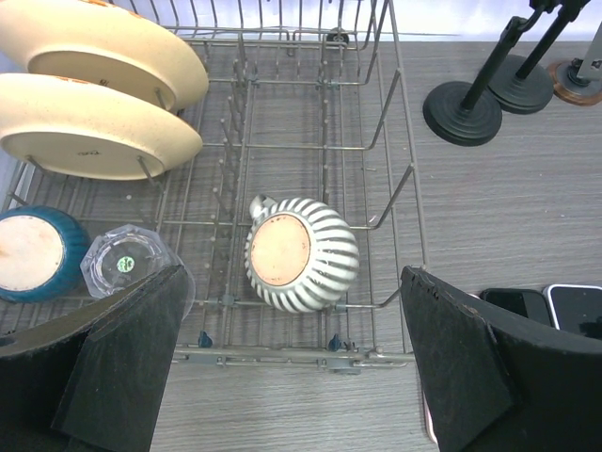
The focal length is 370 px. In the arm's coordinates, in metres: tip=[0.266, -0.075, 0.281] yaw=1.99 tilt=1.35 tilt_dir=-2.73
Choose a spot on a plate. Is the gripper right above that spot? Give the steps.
Plate: pixel (92, 41)
Spot straight below the gripper: (283, 361)
Offset right in the picture: about -0.169 m
Offset up in the picture: about 0.231 m
Picture right, in the arm's axes = (cos(yaw), sin(yaw)) = (cos(1.99), sin(1.99)) = (-0.407, 0.913)
Picture up, in the arm's axes = (-sin(yaw), cos(yaw)) = (-0.913, -0.407)
Move = offset right * picture right + offset up * picture up = -0.169 * (-0.407, 0.913) + 0.231 * (-0.913, -0.407) = (-0.142, -0.248) m
Goal = tip + move = (0.266, -0.075) + (-0.142, -0.248) = (0.124, -0.323) m
Length of the move = sqrt((-0.142)^2 + (-0.248)^2) = 0.286 m
Lined up (within 0.02 m)? 0.286 >= 0.02, so no
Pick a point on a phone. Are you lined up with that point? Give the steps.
Phone: pixel (528, 303)
Spot straight below the gripper: (283, 361)
Offset right in the picture: about 0.272 m
Offset up in the picture: about 0.058 m
Picture right, in the arm's axes = (cos(yaw), sin(yaw)) = (cos(1.99), sin(1.99)) = (-0.407, 0.913)
Picture up, in the arm's axes = (-sin(yaw), cos(yaw)) = (-0.913, -0.407)
Move = offset right * picture right + offset up * picture up = 0.272 * (-0.407, 0.913) + 0.058 * (-0.913, -0.407) = (-0.164, 0.225) m
Goal = tip + move = (0.266, -0.075) + (-0.164, 0.225) = (0.102, 0.150) m
Length of the move = sqrt((-0.164)^2 + 0.225^2) = 0.278 m
Lined up (within 0.02 m)? 0.278 >= 0.02, so no
